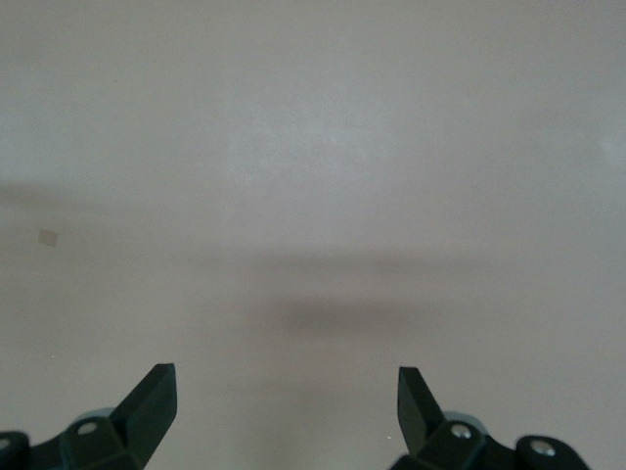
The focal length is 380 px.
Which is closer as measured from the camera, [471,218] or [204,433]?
[471,218]

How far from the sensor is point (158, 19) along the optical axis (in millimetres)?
539

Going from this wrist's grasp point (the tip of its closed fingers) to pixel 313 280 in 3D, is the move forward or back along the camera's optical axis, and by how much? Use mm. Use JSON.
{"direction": "forward", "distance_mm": 412}

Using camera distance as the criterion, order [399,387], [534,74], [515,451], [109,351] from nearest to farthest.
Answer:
1. [515,451]
2. [399,387]
3. [534,74]
4. [109,351]

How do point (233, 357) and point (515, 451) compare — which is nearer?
point (515, 451)

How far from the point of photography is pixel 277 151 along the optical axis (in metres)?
0.56

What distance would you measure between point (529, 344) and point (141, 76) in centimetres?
70.7

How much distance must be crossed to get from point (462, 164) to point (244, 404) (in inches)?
19.71

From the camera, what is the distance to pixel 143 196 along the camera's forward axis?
57.0 centimetres

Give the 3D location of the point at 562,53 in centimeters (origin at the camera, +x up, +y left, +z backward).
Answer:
(25.7, -34.7, -52.6)

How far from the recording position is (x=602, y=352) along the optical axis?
574mm

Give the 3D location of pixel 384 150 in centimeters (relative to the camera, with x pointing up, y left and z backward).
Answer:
(12.5, -10.1, -55.0)

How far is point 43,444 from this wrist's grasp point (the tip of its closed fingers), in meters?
0.09

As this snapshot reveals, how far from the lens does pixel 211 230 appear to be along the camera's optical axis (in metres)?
0.57

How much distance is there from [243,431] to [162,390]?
54.1 cm

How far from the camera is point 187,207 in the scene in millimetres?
569

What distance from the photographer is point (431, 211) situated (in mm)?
558

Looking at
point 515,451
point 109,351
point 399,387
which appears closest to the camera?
point 515,451

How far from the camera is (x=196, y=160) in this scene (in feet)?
1.84

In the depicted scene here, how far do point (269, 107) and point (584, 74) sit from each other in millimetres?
448

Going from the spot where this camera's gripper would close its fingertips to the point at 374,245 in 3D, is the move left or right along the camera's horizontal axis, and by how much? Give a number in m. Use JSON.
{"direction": "right", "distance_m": 0.098}

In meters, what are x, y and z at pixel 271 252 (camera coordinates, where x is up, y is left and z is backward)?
(-0.024, 0.067, -0.573)

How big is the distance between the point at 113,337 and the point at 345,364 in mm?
370

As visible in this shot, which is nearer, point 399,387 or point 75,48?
point 399,387

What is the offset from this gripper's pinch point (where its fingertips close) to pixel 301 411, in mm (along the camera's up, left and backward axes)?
(-219, 11, -437)

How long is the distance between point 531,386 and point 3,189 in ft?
2.86

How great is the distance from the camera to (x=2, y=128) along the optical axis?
22.26 inches
